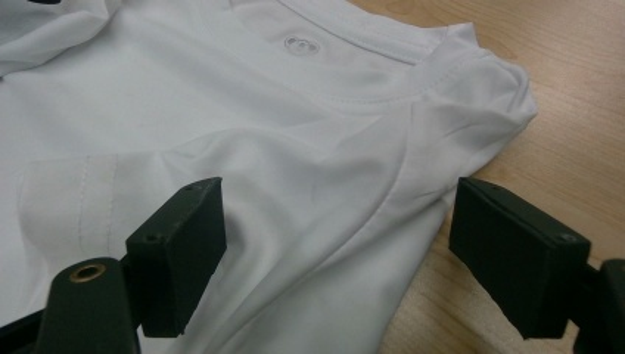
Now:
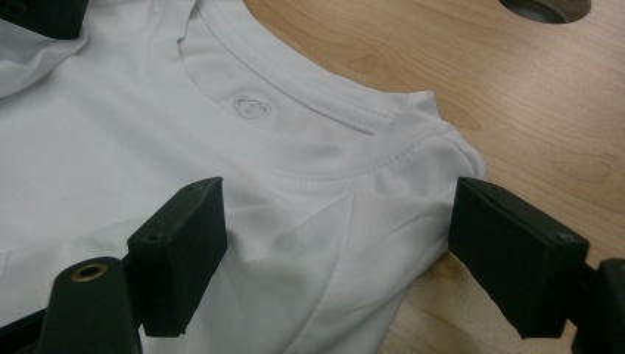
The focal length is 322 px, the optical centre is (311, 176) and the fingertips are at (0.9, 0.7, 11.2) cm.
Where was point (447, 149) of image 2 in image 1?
[489, 68]
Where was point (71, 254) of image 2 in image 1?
[163, 160]
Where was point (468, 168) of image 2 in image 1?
[511, 81]
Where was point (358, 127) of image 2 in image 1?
[401, 59]
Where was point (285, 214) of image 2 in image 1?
[344, 125]
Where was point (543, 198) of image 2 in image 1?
[577, 112]
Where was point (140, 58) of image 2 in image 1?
[194, 7]
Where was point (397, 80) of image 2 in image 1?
[434, 19]
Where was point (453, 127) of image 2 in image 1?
[491, 52]
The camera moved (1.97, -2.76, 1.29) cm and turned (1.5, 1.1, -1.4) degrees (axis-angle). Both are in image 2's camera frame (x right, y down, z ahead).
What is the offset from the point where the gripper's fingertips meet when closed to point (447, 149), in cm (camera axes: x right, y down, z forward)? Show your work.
In image 1: (489, 68)
Lens distortion: small
Corrected for the turn = (489, 68) rotated by (-1.5, -1.1, 1.4) degrees = (482, 83)
Disparity in y = 83 − 149 = -66 px
Pixels from centre = 83 − 176 = -93 px
Depth = (focal length × move down − pixels from centre × move ahead) ÷ disparity = (322 × (-2.76) − (-93) × 1.29) ÷ (-66) = (-888.72 − (-119.97)) ÷ (-66) = -768.75 ÷ (-66) = 11.6 cm
Right of the camera = (x − centre x) × depth ÷ focal length = (447 − 311) × 11.6 ÷ 322 = 4.9 cm
Down from the camera = (y − centre y) × depth ÷ focal length = (149 − 176) × 11.6 ÷ 322 = -1.0 cm
From the fingertips = (right, down, depth) − fingertips = (4.9, -1.0, 11.6) − (0.9, 0.7, 11.2) = (4.0, -1.7, 0.4) cm
Between the fingers? maybe
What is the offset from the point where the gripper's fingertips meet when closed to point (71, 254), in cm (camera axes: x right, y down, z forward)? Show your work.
In image 1: (163, 160)
Lens distortion: small
Corrected for the turn = (163, 160) rotated by (-1.5, -1.1, 1.4) degrees = (156, 165)
Disparity in y = 165 − 254 = -89 px
Pixels from centre = 165 − 176 = -11 px
Depth = (focal length × move down − pixels from centre × move ahead) ÷ disparity = (322 × (-2.76) − (-11) × 1.29) ÷ (-89) = (-888.72 − (-14.19)) ÷ (-89) = -874.53 ÷ (-89) = 9.8 cm
Right of the camera = (x − centre x) × depth ÷ focal length = (71 − 311) × 9.8 ÷ 322 = -7.3 cm
Down from the camera = (y − centre y) × depth ÷ focal length = (254 − 176) × 9.8 ÷ 322 = 2.4 cm
From the fingertips = (right, down, depth) − fingertips = (-7.3, 2.4, 9.8) − (0.9, 0.7, 11.2) = (-8.2, 1.7, -1.4) cm
Between the fingers? no
